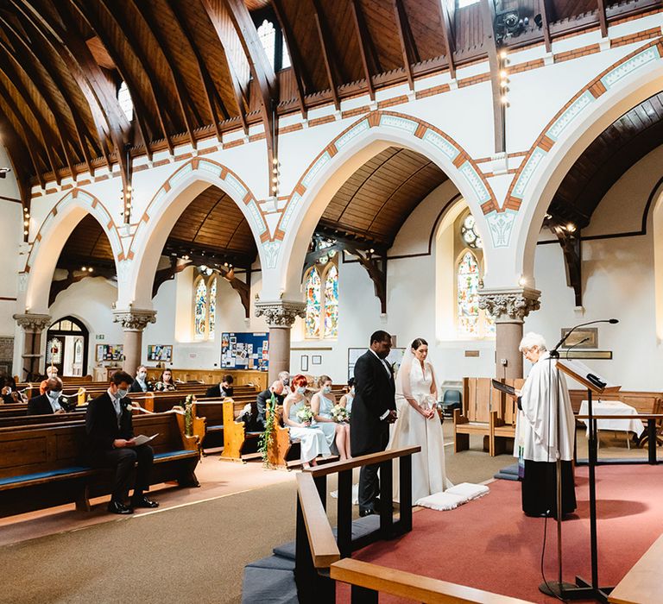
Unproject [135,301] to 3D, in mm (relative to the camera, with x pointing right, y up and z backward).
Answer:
(-4408, 10, -13961)

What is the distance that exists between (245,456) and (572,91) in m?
7.00

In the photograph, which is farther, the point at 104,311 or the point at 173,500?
the point at 104,311

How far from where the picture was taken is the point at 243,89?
12156mm

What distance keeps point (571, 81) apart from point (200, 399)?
7.47 m

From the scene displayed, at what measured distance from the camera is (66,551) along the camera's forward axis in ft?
15.1

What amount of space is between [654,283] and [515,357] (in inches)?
218

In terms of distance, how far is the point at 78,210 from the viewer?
15.8 m

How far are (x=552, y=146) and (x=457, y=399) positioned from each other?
7580 mm

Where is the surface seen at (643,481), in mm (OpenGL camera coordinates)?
(3142, -1803, -6234)

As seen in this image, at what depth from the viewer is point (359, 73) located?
36.2ft

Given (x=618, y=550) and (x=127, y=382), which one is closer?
(x=618, y=550)

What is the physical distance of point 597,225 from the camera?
13.8 meters

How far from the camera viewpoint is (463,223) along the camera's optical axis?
52.7ft

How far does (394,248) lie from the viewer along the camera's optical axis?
16.8 metres

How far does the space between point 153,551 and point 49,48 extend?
12.9m

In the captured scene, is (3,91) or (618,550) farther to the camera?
(3,91)

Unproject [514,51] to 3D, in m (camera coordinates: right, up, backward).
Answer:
(2.74, 3.75, -9.26)

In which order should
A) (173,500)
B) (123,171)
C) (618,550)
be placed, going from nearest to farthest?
1. (618,550)
2. (173,500)
3. (123,171)

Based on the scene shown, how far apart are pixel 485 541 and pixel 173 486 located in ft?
13.2

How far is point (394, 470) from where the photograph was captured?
7.63 meters

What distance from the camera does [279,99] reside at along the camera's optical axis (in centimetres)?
1188

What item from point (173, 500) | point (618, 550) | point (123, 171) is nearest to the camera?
point (618, 550)
